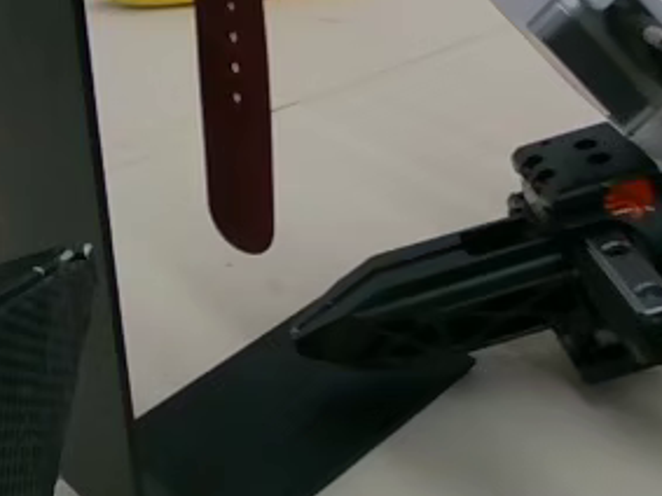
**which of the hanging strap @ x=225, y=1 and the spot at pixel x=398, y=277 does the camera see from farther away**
spot at pixel x=398, y=277

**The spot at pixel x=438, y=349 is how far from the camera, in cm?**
26.1

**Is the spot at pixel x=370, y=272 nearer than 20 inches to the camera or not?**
yes

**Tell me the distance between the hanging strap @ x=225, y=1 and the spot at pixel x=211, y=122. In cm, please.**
2.9

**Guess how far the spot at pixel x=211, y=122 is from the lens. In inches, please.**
8.1

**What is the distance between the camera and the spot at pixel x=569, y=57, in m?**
0.211

